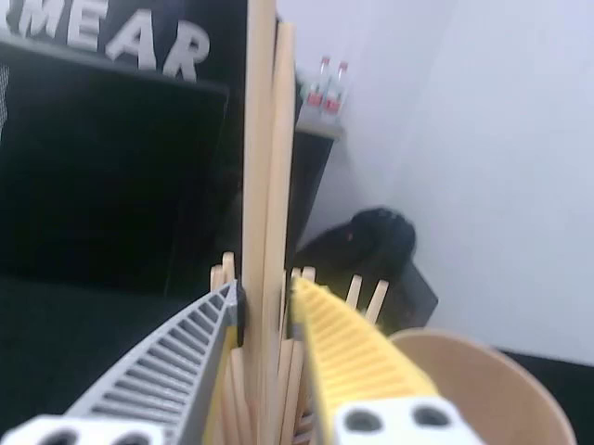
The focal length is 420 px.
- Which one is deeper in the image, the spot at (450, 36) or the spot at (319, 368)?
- the spot at (450, 36)
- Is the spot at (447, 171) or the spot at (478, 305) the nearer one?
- the spot at (478, 305)
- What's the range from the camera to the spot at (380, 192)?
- 145.8 cm
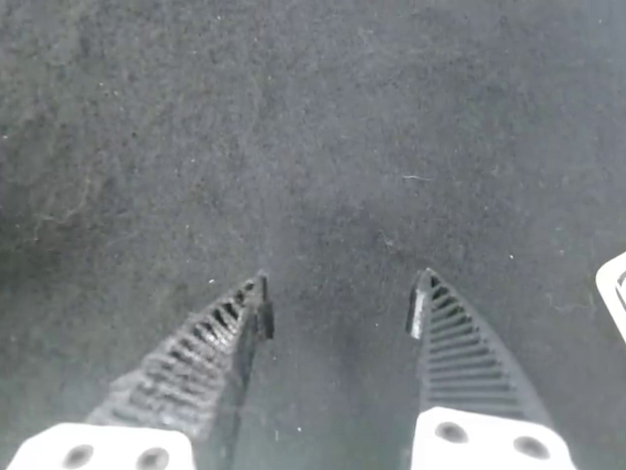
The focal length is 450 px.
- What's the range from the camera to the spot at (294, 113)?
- 16.7 cm
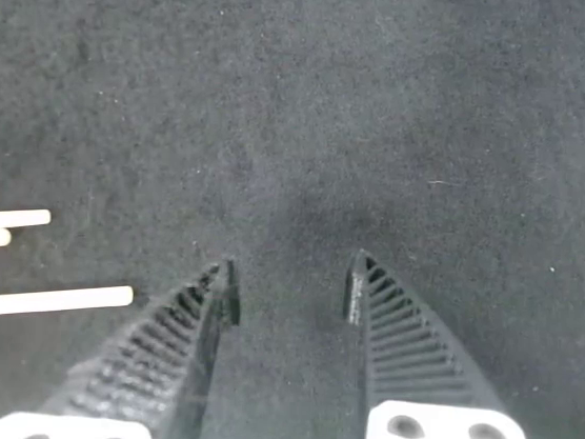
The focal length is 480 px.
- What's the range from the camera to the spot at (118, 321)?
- 15.4 cm
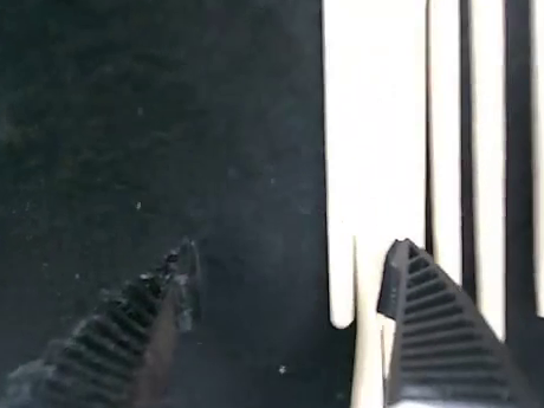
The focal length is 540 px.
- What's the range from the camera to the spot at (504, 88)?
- 13.1 cm
